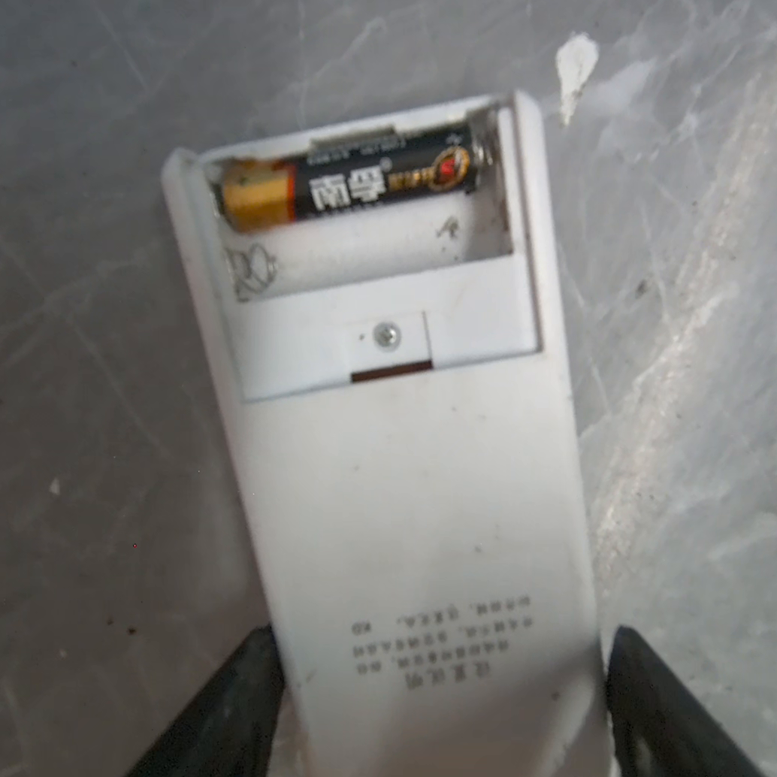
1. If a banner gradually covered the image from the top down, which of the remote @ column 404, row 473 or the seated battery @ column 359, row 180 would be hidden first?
the seated battery
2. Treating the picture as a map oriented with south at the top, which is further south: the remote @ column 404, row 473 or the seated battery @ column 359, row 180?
the seated battery
